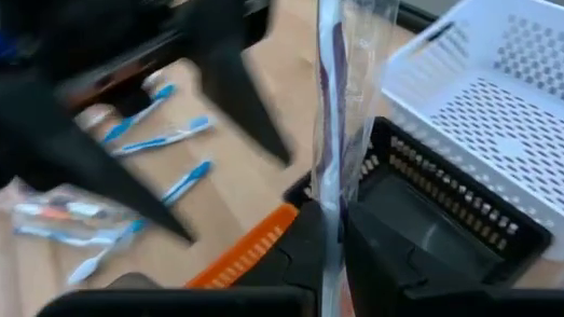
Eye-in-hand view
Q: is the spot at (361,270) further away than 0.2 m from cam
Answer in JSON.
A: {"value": false}
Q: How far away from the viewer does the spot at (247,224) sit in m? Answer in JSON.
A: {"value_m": 0.343}
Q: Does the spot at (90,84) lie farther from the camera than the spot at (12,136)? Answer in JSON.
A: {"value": true}
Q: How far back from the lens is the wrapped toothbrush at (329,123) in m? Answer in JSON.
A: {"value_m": 0.088}
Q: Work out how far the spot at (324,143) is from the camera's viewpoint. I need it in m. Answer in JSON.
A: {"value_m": 0.091}
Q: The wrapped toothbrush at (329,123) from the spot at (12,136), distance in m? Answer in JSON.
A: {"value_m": 0.102}
